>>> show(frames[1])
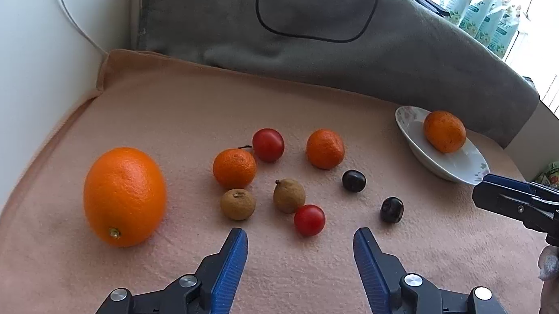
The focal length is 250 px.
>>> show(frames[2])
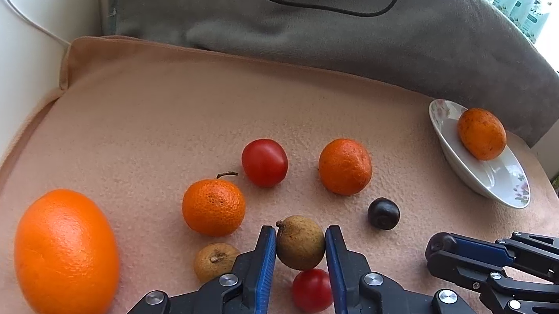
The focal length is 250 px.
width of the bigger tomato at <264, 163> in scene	1.2 in
